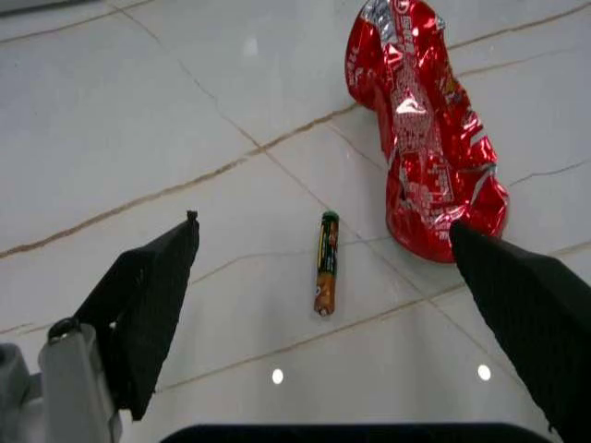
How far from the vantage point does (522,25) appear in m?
0.228

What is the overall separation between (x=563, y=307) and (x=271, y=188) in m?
0.139

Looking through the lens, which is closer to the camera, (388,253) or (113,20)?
(388,253)

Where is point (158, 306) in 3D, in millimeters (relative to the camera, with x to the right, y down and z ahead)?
(-40, 19, 88)

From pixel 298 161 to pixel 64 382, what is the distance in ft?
0.485

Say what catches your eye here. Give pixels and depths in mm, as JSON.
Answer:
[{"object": "small cylindrical battery", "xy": [325, 261], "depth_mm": 144}, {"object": "crumpled shiny red wrapper", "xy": [420, 138], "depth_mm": 136}]

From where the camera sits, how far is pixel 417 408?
115mm

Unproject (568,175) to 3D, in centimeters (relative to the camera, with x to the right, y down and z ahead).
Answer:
(14.5, -1.8, 15.6)

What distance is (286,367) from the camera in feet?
0.423

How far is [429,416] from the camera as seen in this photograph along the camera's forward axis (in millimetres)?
113

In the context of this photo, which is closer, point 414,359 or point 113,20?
point 414,359

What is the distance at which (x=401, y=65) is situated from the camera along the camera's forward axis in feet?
0.492

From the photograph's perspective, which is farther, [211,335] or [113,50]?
[113,50]

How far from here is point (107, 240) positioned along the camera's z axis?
179mm

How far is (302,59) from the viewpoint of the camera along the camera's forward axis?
0.809 feet

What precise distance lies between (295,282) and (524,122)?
15.7 centimetres

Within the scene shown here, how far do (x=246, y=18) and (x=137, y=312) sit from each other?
0.279m

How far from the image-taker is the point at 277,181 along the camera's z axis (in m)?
0.183
